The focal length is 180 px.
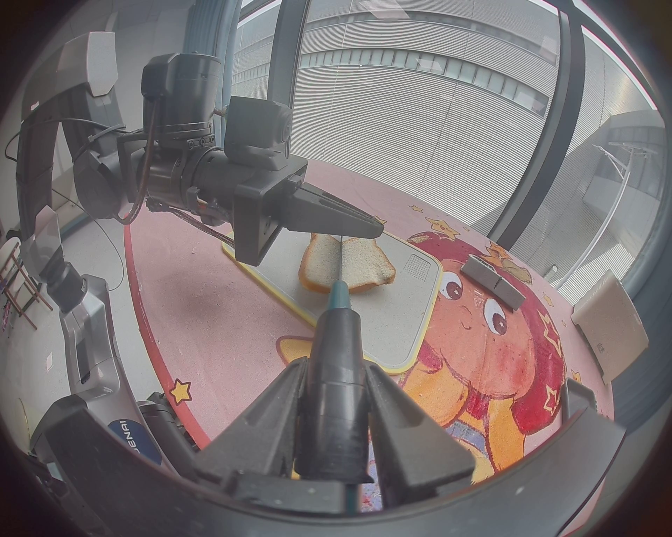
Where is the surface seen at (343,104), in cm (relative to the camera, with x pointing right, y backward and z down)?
(3.9, -77.9, -88.5)

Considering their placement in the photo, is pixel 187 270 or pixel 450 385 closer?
pixel 450 385

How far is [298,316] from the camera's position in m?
0.163

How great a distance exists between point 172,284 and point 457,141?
98.1 centimetres

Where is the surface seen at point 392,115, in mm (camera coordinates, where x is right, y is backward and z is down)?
(265, -680, -718)

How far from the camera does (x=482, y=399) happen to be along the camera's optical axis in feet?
0.401

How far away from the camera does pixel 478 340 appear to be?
0.559 ft

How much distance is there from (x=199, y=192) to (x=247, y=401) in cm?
15.0

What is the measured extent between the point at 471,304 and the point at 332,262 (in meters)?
0.197

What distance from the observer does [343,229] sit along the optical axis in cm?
13.5

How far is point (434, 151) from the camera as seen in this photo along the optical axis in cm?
66.1

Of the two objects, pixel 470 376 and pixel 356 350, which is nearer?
pixel 356 350

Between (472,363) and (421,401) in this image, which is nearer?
(421,401)

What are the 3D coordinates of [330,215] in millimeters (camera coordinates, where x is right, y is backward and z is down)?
(-4, -128, -38)

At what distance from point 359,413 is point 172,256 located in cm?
26.0

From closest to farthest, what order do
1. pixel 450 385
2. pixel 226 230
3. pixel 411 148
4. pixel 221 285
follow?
pixel 450 385 < pixel 221 285 < pixel 226 230 < pixel 411 148

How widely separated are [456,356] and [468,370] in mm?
19

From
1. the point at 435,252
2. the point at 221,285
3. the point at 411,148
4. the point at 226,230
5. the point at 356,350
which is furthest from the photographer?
the point at 411,148

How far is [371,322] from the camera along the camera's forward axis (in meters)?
0.167

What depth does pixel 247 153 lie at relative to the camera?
3.87 inches

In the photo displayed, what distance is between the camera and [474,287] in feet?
0.776

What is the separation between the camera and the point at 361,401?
0.199ft

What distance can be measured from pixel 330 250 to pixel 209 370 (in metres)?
0.162
